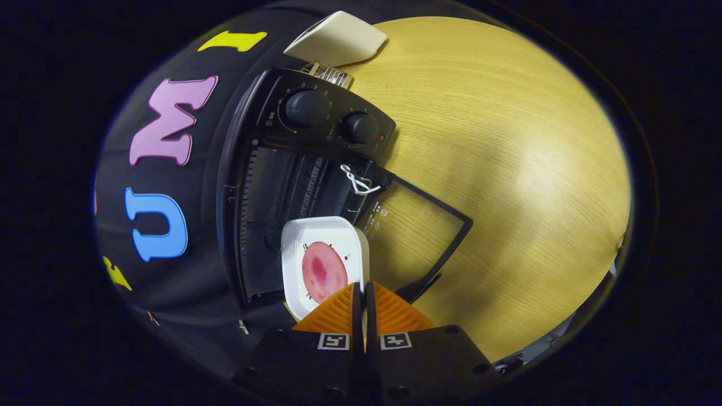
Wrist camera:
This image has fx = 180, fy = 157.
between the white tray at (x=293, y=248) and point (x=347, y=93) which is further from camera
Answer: the white tray at (x=293, y=248)
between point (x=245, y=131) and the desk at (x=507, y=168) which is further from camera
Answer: the desk at (x=507, y=168)
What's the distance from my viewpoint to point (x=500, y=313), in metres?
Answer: 0.145 metres
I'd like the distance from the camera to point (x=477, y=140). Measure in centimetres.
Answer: 17.4 centimetres
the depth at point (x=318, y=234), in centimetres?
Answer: 20.6 centimetres
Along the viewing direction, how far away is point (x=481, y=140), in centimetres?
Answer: 17.0 centimetres
